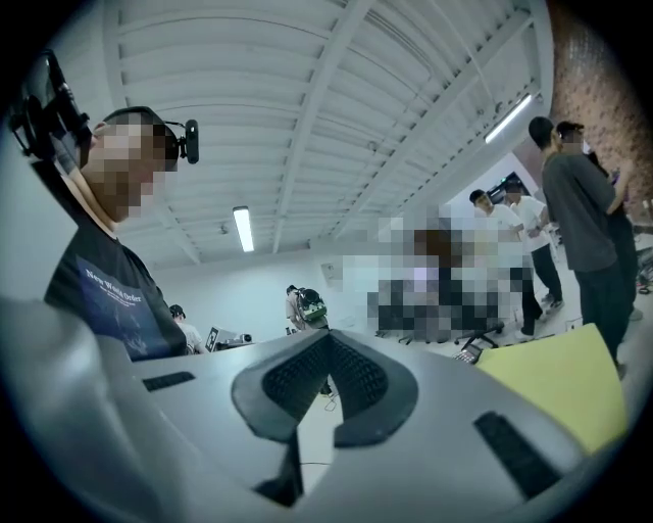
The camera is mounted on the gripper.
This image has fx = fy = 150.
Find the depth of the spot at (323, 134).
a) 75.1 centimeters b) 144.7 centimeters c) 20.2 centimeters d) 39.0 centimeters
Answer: b
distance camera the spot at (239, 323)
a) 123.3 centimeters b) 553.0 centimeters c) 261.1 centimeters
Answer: c
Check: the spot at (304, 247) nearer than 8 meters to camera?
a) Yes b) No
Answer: a
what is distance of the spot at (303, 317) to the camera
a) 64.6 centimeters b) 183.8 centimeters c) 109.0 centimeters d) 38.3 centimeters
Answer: b
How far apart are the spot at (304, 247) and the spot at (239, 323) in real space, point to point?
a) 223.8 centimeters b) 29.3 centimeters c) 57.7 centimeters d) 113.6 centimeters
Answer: a
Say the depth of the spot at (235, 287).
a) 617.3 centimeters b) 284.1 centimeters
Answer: b
